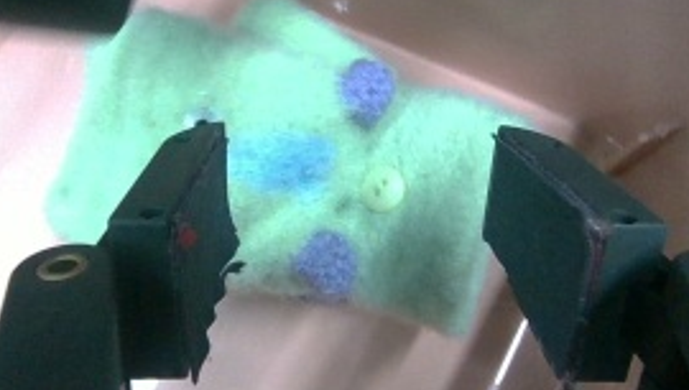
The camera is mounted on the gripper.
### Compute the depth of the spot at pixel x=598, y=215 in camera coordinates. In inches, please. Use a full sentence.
The estimated depth of the spot at pixel x=598, y=215 from the camera is 2.9 in.

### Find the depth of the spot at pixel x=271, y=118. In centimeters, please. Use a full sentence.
The z-distance from the camera to the spot at pixel x=271, y=118 is 13.1 cm.

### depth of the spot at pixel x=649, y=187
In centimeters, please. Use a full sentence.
In this image, the depth of the spot at pixel x=649, y=187 is roughly 14.7 cm.

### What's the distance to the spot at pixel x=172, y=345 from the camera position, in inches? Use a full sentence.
Measured from the camera, the spot at pixel x=172, y=345 is 2.9 in away.

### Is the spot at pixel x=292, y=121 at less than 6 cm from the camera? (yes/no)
No

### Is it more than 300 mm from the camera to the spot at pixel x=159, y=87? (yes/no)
No

